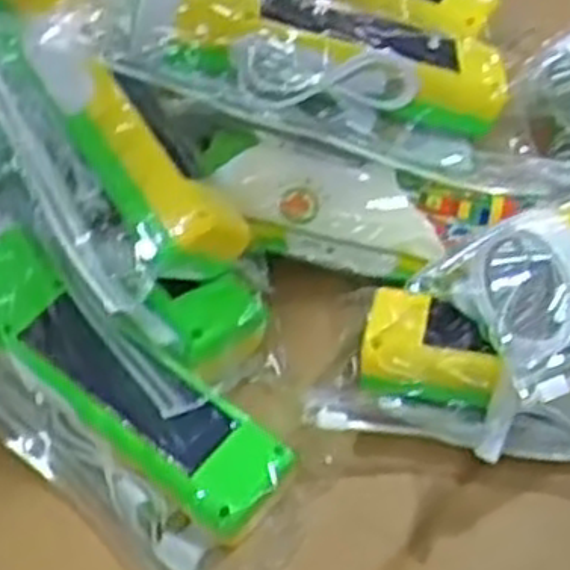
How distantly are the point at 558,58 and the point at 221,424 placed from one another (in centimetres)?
22.8

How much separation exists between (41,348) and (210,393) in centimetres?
7.1

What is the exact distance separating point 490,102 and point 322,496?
187 millimetres

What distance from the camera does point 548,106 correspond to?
497 mm

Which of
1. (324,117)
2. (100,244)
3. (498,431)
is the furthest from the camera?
(324,117)

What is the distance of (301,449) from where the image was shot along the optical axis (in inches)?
17.09

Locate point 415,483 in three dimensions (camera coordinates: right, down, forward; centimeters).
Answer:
(5.2, 8.0, 43.2)

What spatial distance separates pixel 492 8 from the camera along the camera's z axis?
522mm

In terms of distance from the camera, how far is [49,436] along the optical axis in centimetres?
43.7

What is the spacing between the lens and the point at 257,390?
1.486 ft

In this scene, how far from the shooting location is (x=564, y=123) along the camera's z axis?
1.621 feet

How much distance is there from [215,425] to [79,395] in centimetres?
5.4

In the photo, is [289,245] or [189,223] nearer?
[189,223]

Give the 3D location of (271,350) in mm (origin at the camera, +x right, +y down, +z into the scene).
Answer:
(-6, 27, 458)

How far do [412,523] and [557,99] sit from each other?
0.208 meters

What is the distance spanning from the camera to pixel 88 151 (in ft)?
1.442

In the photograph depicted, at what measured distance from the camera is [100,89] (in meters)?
0.437

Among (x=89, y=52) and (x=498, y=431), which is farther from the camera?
(x=89, y=52)

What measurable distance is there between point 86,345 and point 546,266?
7.01 inches

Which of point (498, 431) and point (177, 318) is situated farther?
point (177, 318)

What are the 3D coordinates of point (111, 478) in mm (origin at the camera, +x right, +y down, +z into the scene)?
(-68, 76, 431)

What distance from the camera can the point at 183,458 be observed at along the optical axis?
16.02 inches

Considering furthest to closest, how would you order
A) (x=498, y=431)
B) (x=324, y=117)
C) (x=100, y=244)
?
(x=324, y=117) → (x=100, y=244) → (x=498, y=431)
